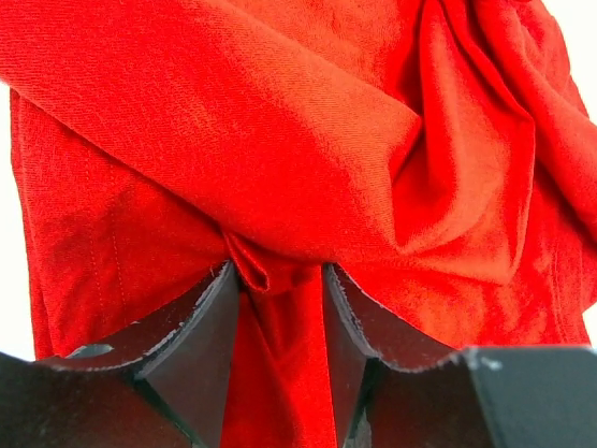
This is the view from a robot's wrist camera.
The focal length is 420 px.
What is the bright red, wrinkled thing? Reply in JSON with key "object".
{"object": "red cloth"}
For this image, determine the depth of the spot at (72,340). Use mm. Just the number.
116
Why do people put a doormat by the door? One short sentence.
People use a doormat to wipe dirt off their shoes before going inside.
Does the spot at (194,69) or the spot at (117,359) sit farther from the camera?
spot at (194,69)
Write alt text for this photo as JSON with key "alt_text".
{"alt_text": "A dark two-fingered gripper over crumpled red fabric on a white surface."}
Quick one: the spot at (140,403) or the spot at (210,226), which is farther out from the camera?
spot at (210,226)
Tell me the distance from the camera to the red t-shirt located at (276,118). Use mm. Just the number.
122
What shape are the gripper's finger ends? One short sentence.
They taper toward narrow tips.
